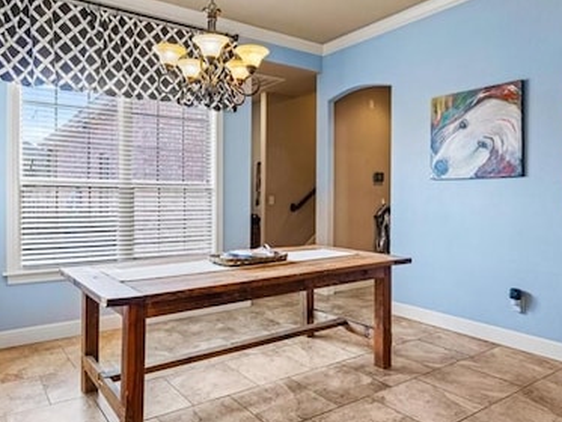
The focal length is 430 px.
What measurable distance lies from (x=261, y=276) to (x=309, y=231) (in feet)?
17.2

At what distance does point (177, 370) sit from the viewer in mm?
2997

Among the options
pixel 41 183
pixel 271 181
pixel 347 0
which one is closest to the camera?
pixel 41 183

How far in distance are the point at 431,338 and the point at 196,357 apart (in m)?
2.23

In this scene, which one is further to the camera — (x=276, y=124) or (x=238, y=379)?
(x=276, y=124)

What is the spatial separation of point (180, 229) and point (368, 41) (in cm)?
286

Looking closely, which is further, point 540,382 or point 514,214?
point 514,214

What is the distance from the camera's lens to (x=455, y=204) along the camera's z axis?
13.4ft

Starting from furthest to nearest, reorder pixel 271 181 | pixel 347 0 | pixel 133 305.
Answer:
pixel 271 181
pixel 347 0
pixel 133 305

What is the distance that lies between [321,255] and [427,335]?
1474 mm

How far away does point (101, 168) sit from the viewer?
12.3ft

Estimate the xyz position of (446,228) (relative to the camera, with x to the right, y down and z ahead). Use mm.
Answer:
(1510, 169, 4159)

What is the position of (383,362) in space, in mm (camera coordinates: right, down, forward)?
(709, 1076, 3102)

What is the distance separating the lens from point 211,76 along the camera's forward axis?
8.63 ft

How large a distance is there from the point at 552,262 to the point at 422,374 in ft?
4.43

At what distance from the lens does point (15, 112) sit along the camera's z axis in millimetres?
3288

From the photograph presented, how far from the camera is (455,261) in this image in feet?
13.4

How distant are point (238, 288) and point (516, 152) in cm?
265

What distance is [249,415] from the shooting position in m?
2.38

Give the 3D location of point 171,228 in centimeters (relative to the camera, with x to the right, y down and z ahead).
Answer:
(-112, 18, 422)

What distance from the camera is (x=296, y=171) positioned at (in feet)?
24.5

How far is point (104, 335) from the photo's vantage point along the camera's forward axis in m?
3.65

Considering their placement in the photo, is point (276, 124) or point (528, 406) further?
point (276, 124)
